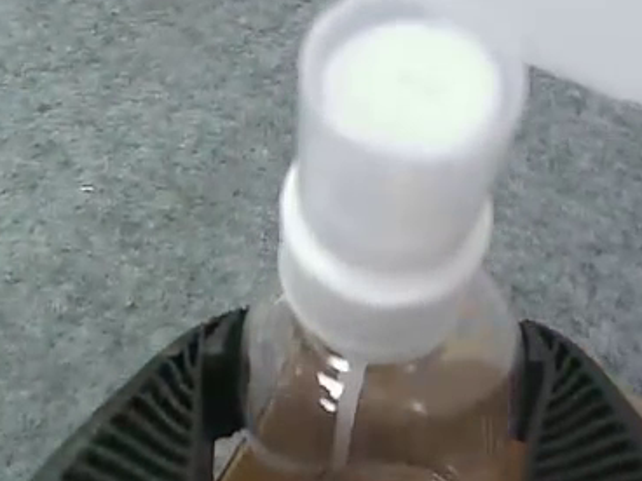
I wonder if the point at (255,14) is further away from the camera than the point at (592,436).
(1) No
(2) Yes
(2)
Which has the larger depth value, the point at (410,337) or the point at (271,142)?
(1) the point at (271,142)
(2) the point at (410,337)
(1)
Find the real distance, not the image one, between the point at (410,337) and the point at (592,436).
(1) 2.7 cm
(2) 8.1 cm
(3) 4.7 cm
(1)
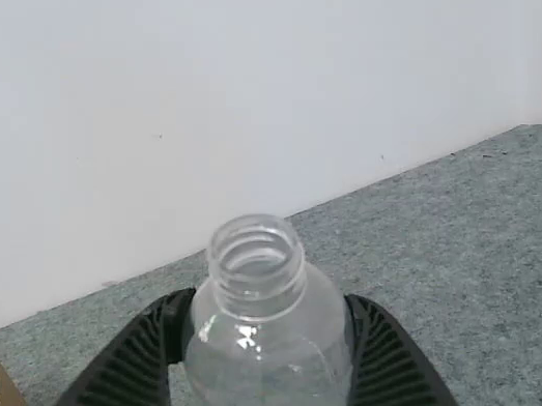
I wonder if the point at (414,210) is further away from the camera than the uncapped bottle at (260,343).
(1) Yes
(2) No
(1)
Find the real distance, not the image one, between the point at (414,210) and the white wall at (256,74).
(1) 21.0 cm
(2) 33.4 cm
(1)
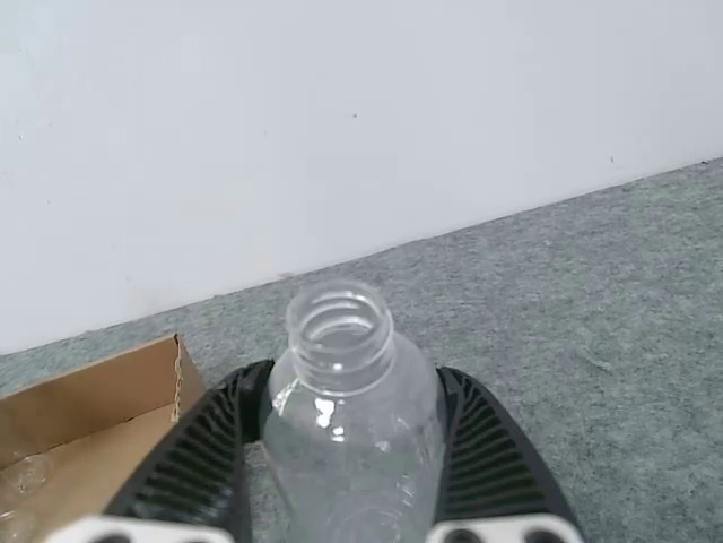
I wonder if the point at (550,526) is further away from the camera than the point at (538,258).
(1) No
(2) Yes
(1)
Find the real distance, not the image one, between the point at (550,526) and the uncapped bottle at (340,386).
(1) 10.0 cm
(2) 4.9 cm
(2)
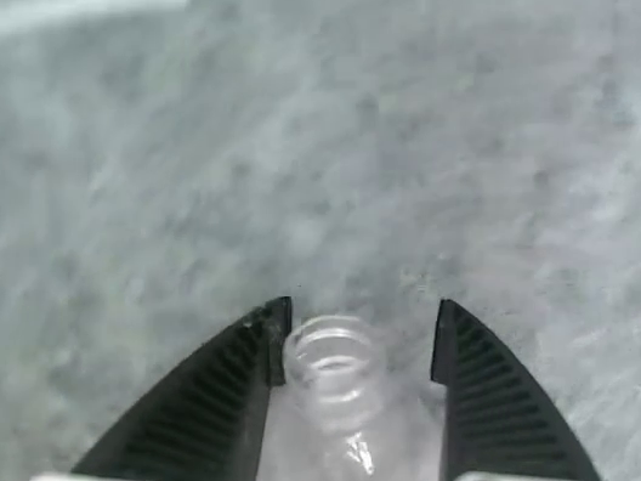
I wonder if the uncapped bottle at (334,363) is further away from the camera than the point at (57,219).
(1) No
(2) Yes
(2)
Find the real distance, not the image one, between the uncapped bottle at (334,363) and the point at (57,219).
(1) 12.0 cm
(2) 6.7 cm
(2)
